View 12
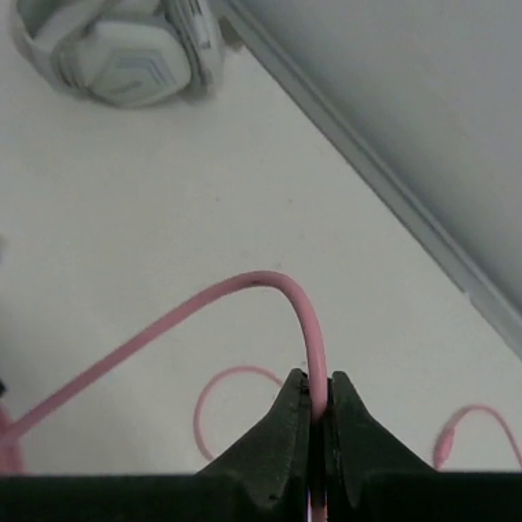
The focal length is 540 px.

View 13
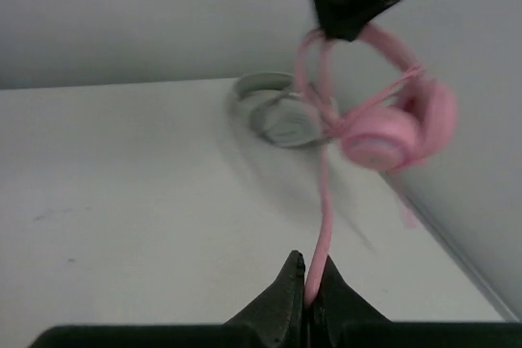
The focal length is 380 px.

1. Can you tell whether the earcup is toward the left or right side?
Right.
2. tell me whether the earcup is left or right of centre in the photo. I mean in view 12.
Left.
